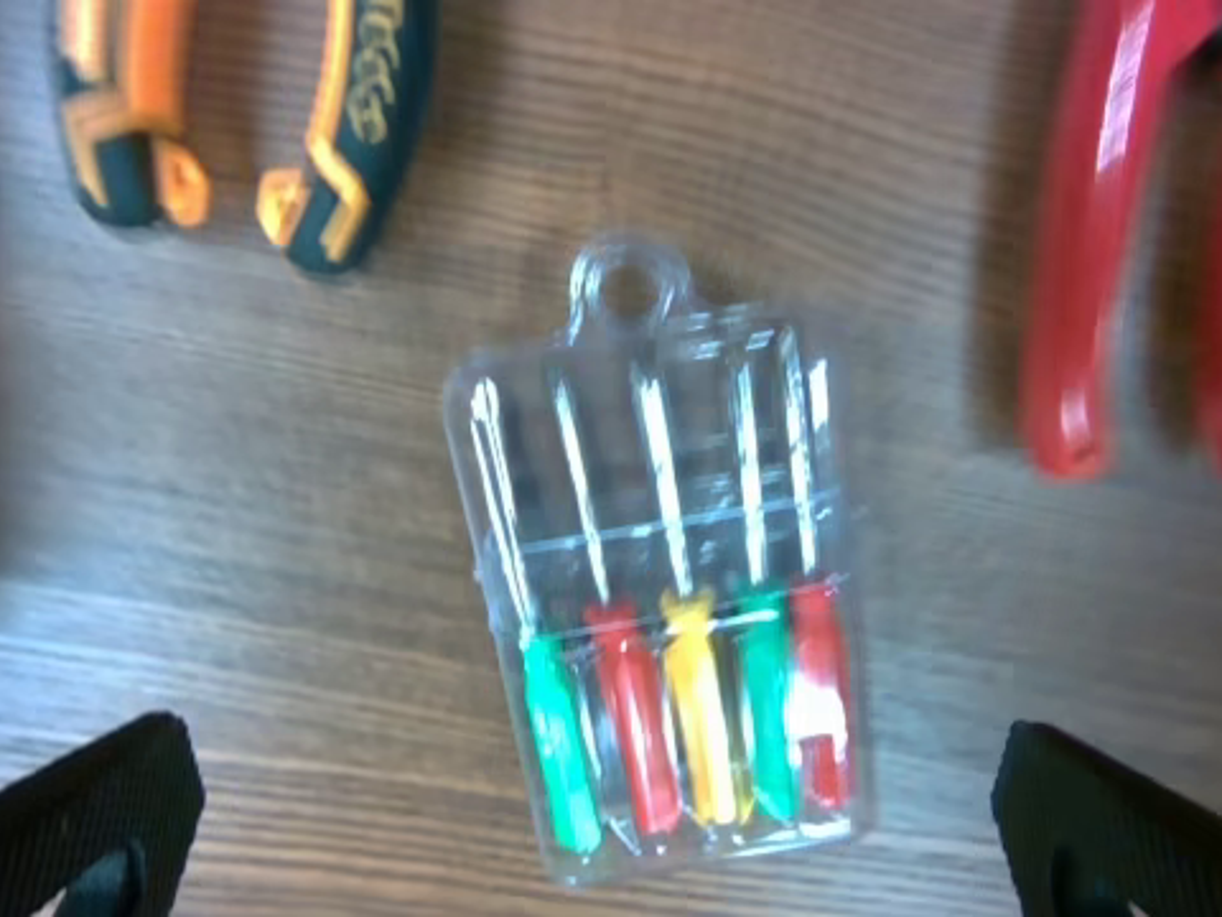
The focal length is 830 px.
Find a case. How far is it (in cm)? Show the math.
Position in the image: (642, 441)
Edge pixels: (480, 579), (844, 518)
Span in the image = √((844 − 480)² + (579 − 518)²) = 369 px
Actual span ≈ 7.7 cm
Distance from the camera = focal length × actual span / span in the image = 830 × 7.7 / 369 = 17.3 cm
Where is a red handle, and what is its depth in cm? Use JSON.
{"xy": [632, 686], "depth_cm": 17.8}
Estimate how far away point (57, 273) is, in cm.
15.3
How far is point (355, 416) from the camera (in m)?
0.162
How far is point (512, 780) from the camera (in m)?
0.188
